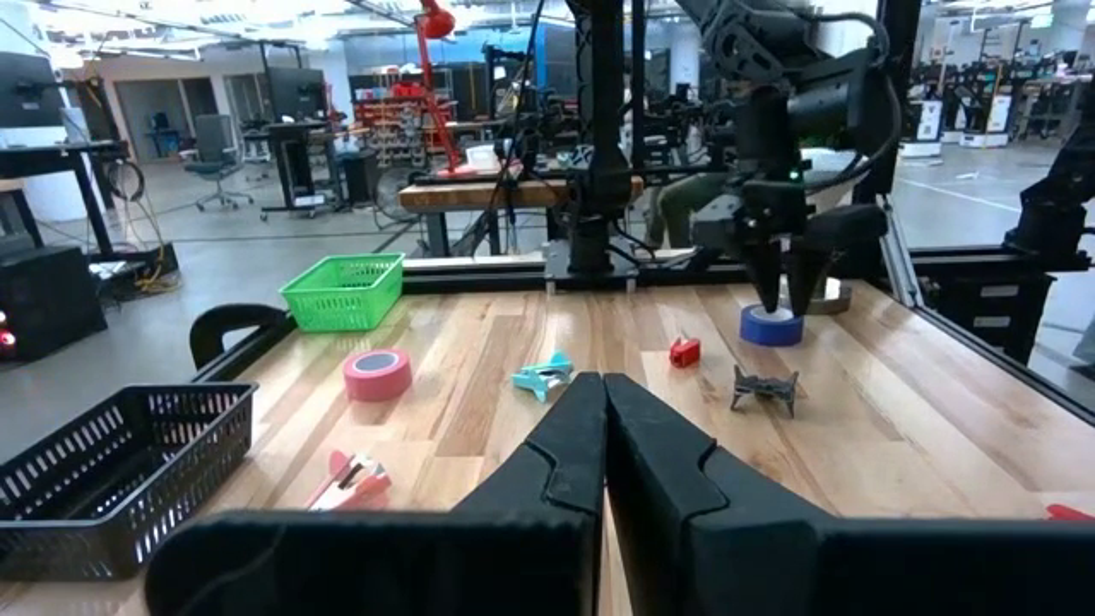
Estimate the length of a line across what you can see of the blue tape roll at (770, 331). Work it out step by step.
Real size ≈ 6.2 cm
Edge pixels: (742, 323), (803, 331)
Size in the image = sqrt((803 - 742)^2 + (331 - 323)^2) = 62 px
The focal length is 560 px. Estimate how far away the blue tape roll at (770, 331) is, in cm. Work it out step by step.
Distance from the camera = focal length * real size / size in the image = 560 * 6.2 / 62 = 56.0 cm
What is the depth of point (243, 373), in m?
0.571
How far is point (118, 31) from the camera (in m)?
3.825
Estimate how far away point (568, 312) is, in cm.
69.7
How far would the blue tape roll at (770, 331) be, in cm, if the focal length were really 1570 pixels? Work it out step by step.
Distance from the camera = focal length * real size / size in the image = 1570 * 6.2 / 62 = 157.0 cm
